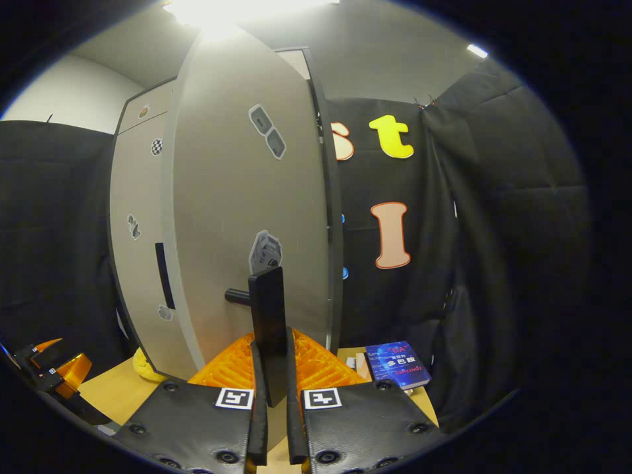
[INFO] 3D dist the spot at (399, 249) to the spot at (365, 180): 14 in
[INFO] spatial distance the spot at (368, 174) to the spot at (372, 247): 14 in
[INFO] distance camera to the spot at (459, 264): 31 in
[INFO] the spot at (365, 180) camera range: 34 in
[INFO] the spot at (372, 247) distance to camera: 35 in
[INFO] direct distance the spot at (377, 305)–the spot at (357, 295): 5 in
